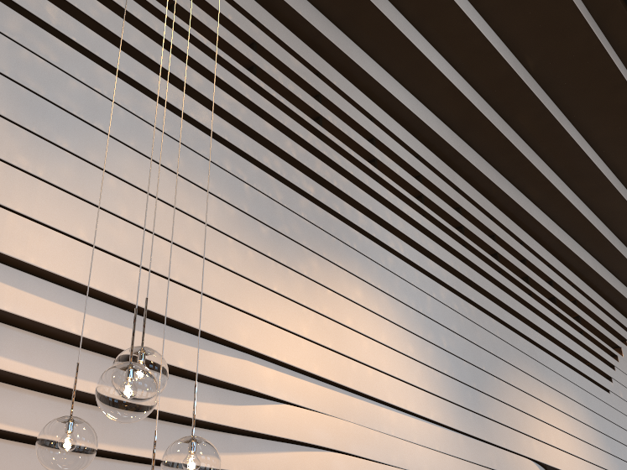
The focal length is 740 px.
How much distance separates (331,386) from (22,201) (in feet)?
6.04

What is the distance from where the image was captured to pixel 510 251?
22.1ft

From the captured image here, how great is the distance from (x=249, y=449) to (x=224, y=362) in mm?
427

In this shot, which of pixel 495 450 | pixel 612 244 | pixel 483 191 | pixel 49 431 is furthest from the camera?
pixel 612 244

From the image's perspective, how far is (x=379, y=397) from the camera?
4120 millimetres

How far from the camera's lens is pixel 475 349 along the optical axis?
527cm

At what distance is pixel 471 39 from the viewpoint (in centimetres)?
549

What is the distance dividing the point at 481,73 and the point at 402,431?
9.69 ft

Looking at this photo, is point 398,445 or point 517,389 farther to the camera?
point 517,389

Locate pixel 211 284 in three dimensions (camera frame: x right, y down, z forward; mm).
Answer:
(-465, 229, 3374)

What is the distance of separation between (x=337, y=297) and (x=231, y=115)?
1.13m

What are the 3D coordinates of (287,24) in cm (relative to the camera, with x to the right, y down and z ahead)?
(-16, -133, 488)

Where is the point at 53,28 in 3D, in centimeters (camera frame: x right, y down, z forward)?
(-108, -85, 321)

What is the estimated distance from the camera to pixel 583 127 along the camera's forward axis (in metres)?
6.64

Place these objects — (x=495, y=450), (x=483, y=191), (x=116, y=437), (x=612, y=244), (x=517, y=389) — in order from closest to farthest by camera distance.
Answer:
(x=116, y=437)
(x=495, y=450)
(x=517, y=389)
(x=483, y=191)
(x=612, y=244)

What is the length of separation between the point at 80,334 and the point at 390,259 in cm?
239

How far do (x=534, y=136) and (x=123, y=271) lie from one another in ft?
14.7

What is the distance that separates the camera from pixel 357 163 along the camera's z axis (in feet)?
16.2

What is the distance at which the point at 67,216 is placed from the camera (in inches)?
114

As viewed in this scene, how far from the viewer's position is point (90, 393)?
2847 millimetres

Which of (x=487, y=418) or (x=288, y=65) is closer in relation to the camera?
(x=288, y=65)

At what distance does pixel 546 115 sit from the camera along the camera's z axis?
6.21 metres

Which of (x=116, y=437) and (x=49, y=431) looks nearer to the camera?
(x=49, y=431)
